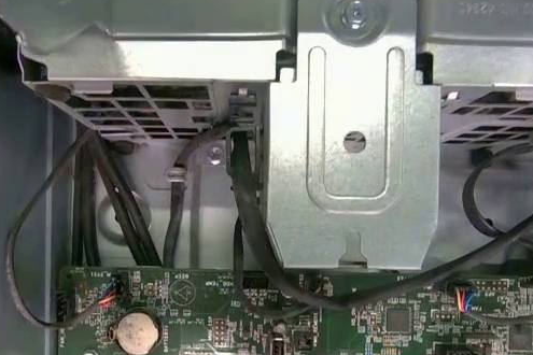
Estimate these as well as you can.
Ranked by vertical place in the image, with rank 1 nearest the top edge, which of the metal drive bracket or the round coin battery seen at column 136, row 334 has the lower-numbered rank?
The metal drive bracket

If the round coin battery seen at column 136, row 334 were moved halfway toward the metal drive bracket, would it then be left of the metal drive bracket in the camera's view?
Yes

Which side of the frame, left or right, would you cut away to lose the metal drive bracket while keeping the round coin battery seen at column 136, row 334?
Right

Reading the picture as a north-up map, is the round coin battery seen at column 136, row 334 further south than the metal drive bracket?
Yes

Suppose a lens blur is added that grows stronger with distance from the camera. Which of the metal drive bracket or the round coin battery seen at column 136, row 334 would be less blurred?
The metal drive bracket

